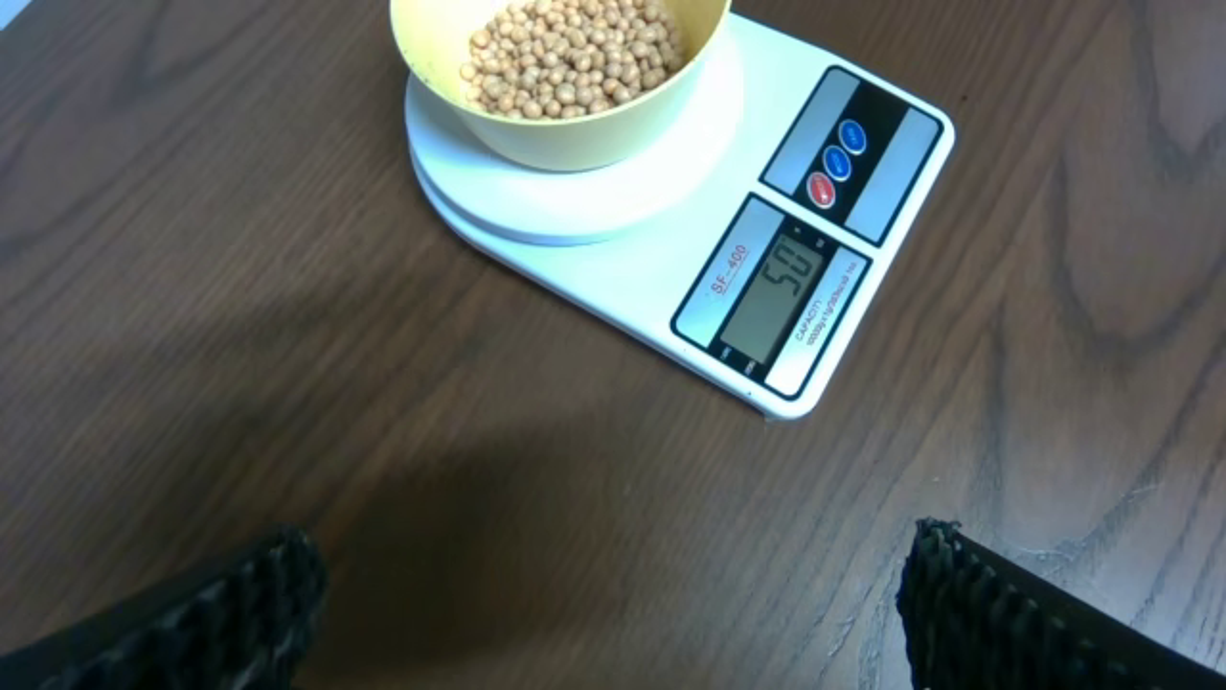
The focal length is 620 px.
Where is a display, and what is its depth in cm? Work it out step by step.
Pixel: (790, 269)
Edges: (749, 285), (794, 311)
Span in pixels = √((794 − 749)² + (311 − 285)²) = 52 px
Actual span ≈ 2.0 cm
Depth = focal length × actual span ÷ span in pixels = 620 × 2.0 ÷ 52 = 23.8 cm
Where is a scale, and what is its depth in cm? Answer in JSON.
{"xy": [721, 242], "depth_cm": 24.7}
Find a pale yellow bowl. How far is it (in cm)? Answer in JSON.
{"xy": [589, 142], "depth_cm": 21.4}
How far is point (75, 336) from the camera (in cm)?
28.1
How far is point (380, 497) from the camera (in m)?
0.245
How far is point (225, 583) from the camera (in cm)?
7.6
